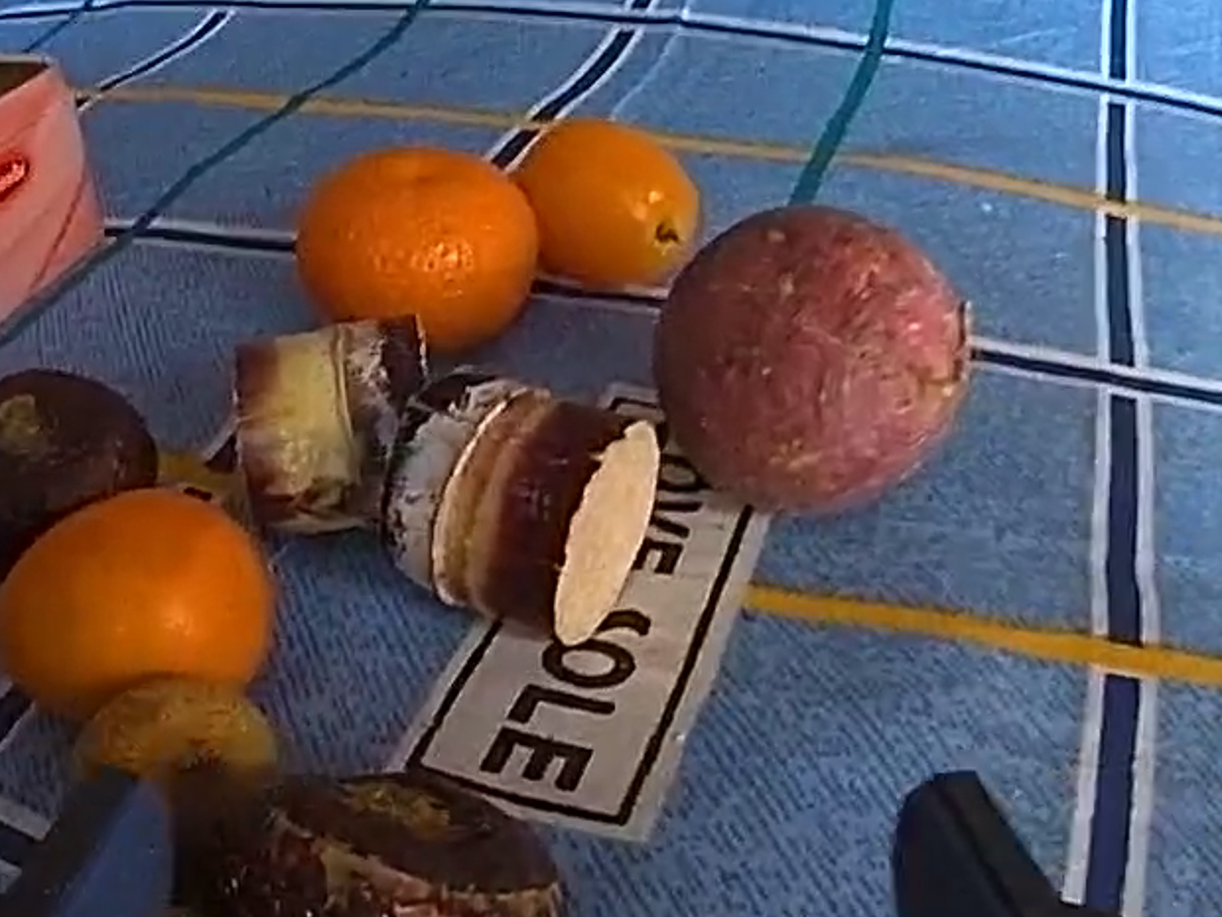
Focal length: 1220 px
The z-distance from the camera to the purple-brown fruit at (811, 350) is 17.1 centimeters.
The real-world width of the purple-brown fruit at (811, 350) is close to 4.7 centimeters.
